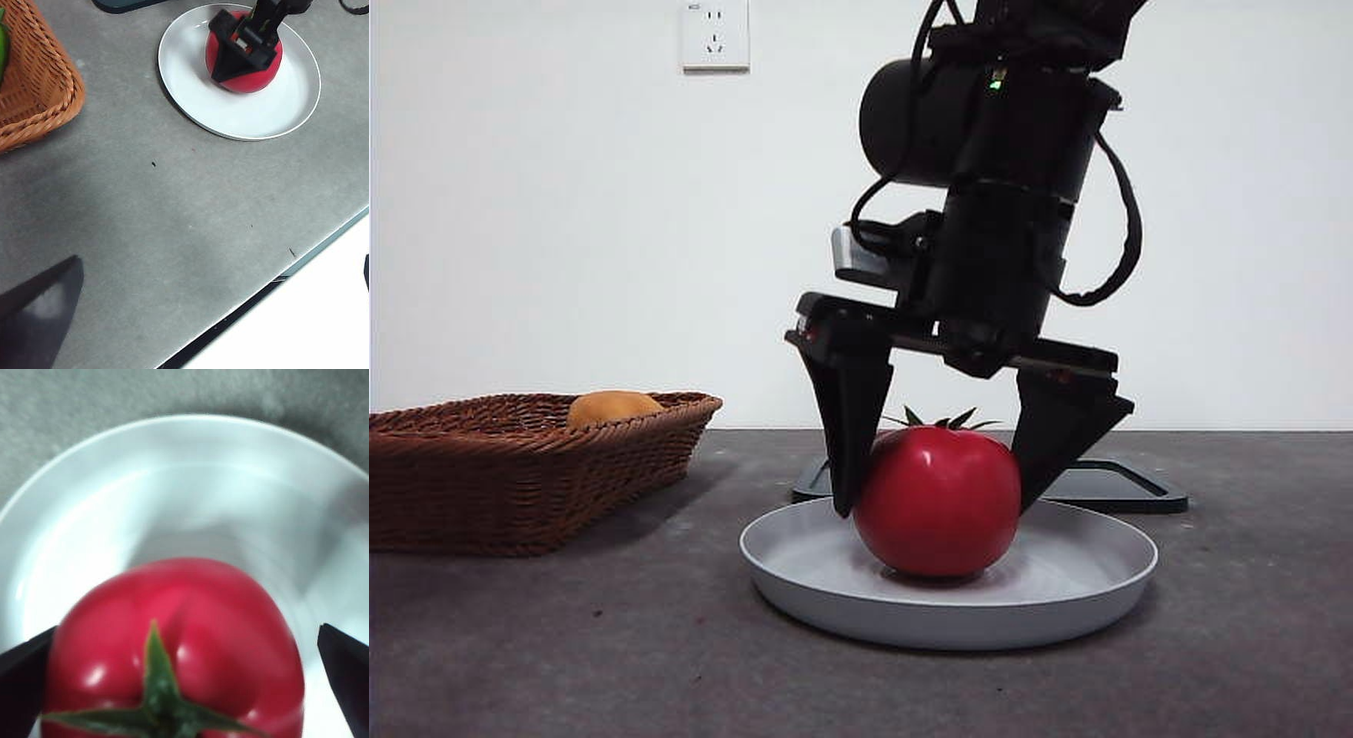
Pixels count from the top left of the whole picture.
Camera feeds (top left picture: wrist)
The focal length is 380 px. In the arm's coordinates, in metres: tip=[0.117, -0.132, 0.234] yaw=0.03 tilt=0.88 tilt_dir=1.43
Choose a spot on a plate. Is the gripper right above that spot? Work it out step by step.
Plate: pixel (236, 112)
Going straight down, the gripper lands at: (173, 337)
Offset right in the image ≈ 0.052 m
Offset up in the image ≈ 0.224 m
Image right, in the arm's axes = (cos(yaw), sin(yaw)) = (cos(0.03), sin(0.03)) = (1.000, 0.030)
Image up, in the arm's axes = (-sin(yaw), cos(yaw)) = (-0.030, 1.000)
Move = offset right × image right + offset up × image up = 0.052 × (1.000, 0.030) + 0.224 × (-0.030, 1.000) = (0.045, 0.226) m
New position = tip + move = (0.117, -0.132) + (0.045, 0.226) = (0.162, 0.094) m
Distance to move = √(0.045² + 0.226²) = 0.230 m
Lined up (within 0.02 m)? 0.230 ≥ 0.02, so no
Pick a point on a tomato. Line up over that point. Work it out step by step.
Tomato: pixel (265, 73)
Going straight down, the gripper lands at: (173, 337)
Offset right in the image ≈ 0.072 m
Offset up in the image ≈ 0.243 m
Image right, in the arm's axes = (cos(yaw), sin(yaw)) = (cos(0.03), sin(0.03)) = (1.000, 0.030)
Image up, in the arm's axes = (-sin(yaw), cos(yaw)) = (-0.030, 1.000)
Move = offset right × image right + offset up × image up = 0.072 × (1.000, 0.030) + 0.243 × (-0.030, 1.000) = (0.065, 0.245) m
New position = tip + move = (0.117, -0.132) + (0.065, 0.245) = (0.182, 0.113) m
Distance to move = √(0.065² + 0.245²) = 0.253 m
Lined up before moving (within 0.02 m)? 0.253 ≥ 0.02, so no
